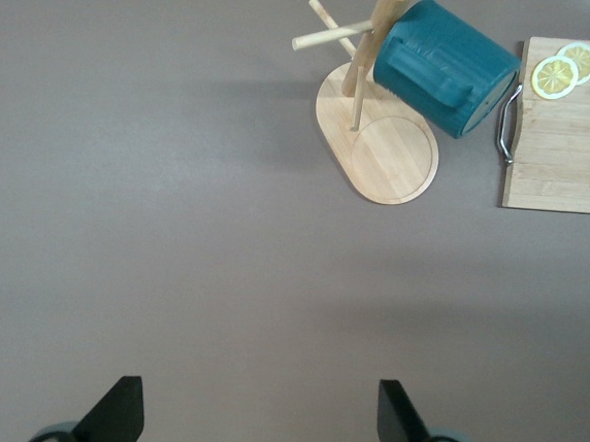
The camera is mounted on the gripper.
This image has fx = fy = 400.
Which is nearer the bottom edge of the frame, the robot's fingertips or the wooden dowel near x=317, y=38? The robot's fingertips.
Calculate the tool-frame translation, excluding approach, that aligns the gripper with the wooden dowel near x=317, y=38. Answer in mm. Right 36 millimetres, up 227 millimetres.
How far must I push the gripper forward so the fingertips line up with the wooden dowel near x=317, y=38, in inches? 7.7 inches.
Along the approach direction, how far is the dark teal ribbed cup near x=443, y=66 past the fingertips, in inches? 6.7 inches.
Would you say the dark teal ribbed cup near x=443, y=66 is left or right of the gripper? Right.
